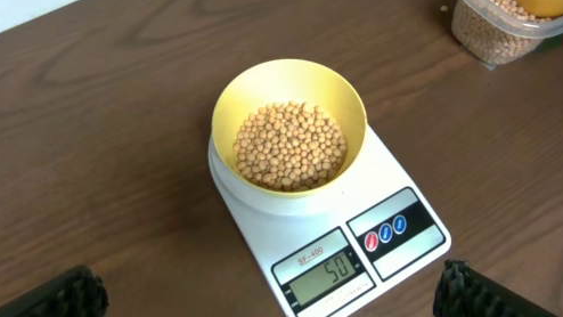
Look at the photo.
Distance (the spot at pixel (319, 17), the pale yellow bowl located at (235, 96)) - 204 mm
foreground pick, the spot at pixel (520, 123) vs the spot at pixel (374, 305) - The spot at pixel (374, 305)
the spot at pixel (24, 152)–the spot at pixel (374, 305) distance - 370 mm
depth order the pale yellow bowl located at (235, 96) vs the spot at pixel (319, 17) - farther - The spot at pixel (319, 17)
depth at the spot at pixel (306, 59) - 421 mm
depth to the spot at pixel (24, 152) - 371 mm
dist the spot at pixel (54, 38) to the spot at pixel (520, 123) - 536 mm
